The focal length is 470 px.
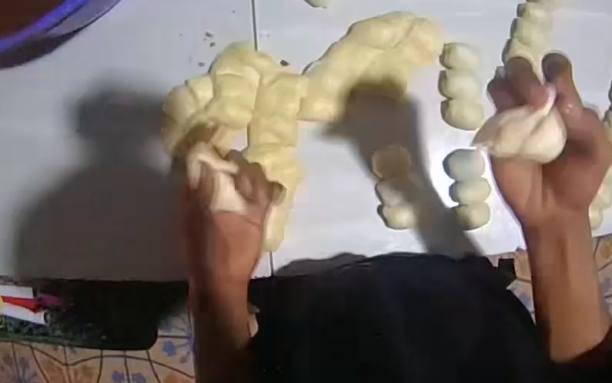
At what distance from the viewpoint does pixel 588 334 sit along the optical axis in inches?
13.22

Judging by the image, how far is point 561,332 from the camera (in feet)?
1.11

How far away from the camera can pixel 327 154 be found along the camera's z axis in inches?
20.46

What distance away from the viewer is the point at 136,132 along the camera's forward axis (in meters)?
0.53

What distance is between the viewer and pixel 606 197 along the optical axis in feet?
1.67

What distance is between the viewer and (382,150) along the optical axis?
1.654 feet

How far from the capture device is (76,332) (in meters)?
0.71

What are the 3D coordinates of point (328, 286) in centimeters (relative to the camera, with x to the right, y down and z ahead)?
(2.3, 9.8, 48.0)

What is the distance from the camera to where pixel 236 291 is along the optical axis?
429 millimetres

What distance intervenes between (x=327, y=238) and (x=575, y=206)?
290mm

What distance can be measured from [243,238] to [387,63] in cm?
24.8

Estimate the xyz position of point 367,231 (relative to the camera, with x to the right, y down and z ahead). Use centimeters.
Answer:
(6.9, 4.5, 52.9)

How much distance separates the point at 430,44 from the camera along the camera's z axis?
506 mm

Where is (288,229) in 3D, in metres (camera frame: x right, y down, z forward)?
(-0.019, 0.042, 0.522)
